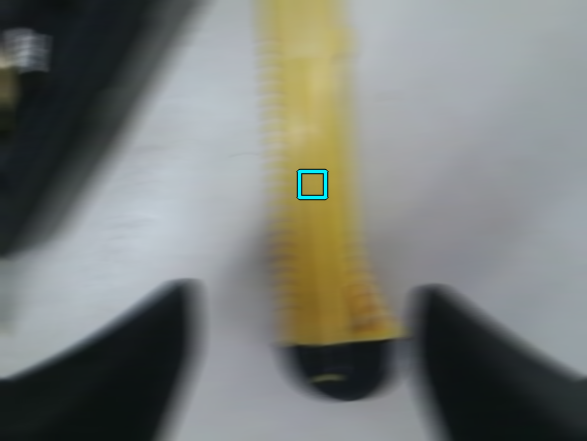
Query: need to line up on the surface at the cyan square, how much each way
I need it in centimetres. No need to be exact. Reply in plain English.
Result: Needs 0cm to the right and 3cm up to point at the surface at the cyan square.
